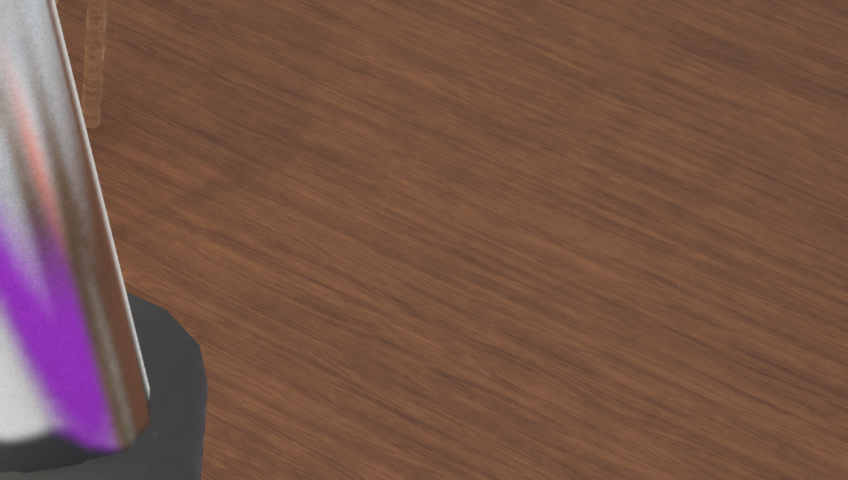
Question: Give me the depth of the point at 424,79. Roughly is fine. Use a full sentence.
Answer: The z-distance from the camera to the point at 424,79 is 9 feet.

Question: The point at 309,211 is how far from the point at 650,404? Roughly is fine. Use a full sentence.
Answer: In the real scene, the point at 650,404 and the point at 309,211 are separated by 2 feet, point to point.

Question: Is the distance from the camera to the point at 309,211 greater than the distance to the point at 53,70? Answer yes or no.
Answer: Yes.

